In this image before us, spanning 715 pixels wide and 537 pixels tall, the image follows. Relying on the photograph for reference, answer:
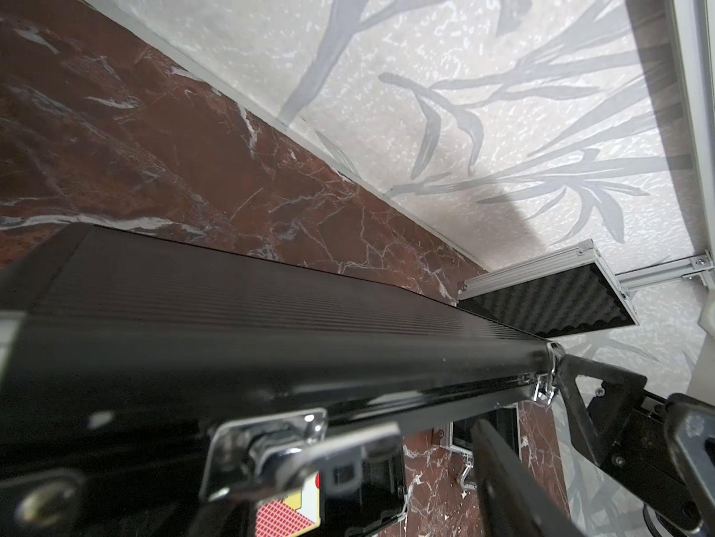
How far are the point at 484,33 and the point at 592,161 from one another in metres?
0.272

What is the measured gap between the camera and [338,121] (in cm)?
42.2

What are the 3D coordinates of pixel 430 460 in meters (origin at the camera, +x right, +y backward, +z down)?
(0.101, -0.405, 0.246)

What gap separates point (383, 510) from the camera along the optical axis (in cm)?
29.7

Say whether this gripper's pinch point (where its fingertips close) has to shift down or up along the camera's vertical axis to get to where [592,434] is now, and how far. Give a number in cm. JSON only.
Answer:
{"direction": "down", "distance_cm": 5.2}

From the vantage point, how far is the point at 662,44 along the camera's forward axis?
0.295 meters

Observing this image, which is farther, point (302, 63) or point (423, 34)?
point (302, 63)

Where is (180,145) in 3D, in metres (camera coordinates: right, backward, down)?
(-0.173, -0.312, -0.114)

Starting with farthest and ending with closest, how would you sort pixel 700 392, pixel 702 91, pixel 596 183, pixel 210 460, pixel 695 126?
pixel 596 183 > pixel 695 126 > pixel 702 91 > pixel 700 392 > pixel 210 460

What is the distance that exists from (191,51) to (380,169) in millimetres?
274

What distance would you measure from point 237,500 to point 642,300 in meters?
0.937

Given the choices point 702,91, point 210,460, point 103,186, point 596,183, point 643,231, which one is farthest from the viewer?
point 643,231

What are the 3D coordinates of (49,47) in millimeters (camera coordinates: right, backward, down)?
(-251, -269, -170)

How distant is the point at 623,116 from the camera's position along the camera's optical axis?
0.368 metres

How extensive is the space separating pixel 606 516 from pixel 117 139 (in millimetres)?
1024

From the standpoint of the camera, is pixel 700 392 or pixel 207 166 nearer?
pixel 700 392

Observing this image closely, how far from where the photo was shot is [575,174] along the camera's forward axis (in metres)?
0.461

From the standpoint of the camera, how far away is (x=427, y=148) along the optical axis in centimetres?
44.7

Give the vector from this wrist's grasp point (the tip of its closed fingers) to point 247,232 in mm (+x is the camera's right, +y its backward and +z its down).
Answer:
(-123, -236, -86)

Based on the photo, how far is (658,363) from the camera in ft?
2.026

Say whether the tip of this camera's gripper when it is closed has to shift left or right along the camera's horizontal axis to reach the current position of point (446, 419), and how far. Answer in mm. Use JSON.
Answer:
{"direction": "right", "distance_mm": 26}

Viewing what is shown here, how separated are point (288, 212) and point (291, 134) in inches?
4.38

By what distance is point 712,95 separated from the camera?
292 millimetres

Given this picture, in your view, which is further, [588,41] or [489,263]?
[489,263]

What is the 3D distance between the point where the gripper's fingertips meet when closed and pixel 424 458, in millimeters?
370

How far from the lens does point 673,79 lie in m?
0.323

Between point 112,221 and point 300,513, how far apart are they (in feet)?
0.899
